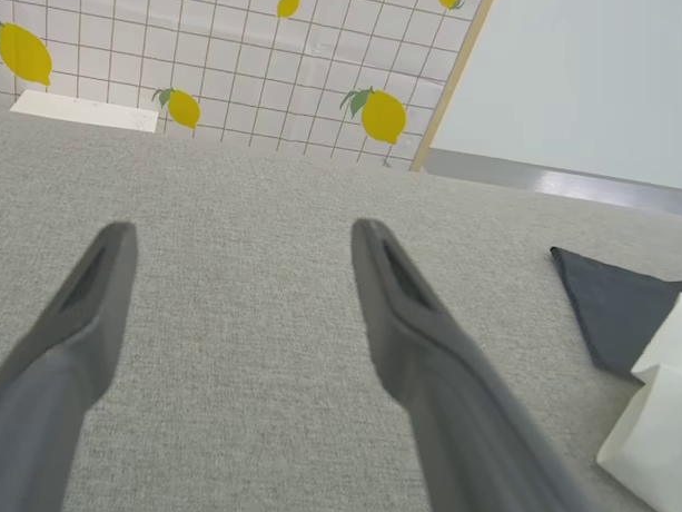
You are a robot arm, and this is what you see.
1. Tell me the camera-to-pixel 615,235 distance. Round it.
about 43 centimetres
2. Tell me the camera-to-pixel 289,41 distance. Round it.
about 79 centimetres
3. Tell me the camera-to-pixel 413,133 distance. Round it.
about 93 centimetres
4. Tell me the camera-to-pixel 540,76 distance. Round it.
about 111 centimetres
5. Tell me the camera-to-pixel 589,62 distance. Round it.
about 111 centimetres
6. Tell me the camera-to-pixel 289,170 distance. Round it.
about 36 centimetres
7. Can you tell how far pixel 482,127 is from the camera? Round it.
about 115 centimetres
